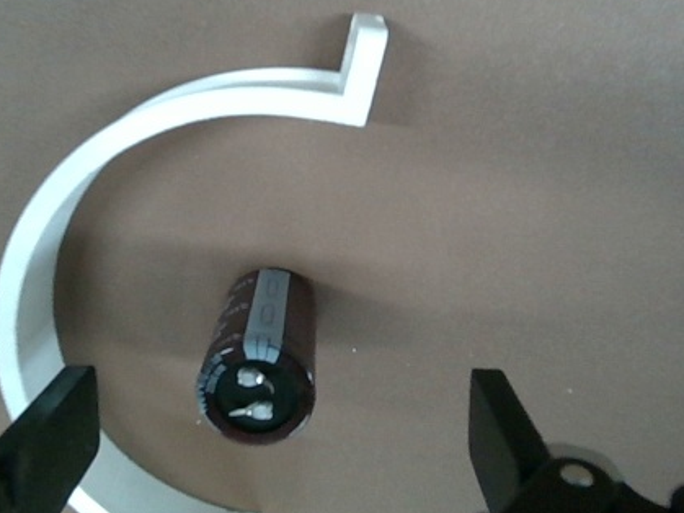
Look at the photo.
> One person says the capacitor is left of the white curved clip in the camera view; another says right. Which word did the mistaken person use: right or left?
Left
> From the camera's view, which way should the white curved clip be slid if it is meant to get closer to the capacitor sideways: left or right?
Right
